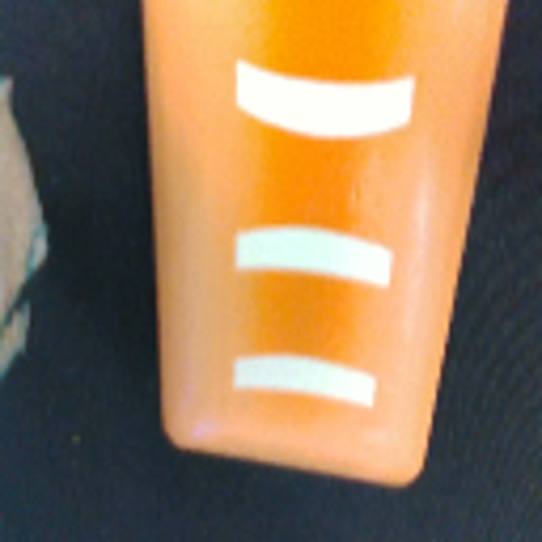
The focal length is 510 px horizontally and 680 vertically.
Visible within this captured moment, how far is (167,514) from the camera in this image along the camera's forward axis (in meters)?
0.109

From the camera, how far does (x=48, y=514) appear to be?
0.106m

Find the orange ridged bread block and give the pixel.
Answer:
(319, 235)

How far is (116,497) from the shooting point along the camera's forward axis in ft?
0.350

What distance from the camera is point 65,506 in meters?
0.106
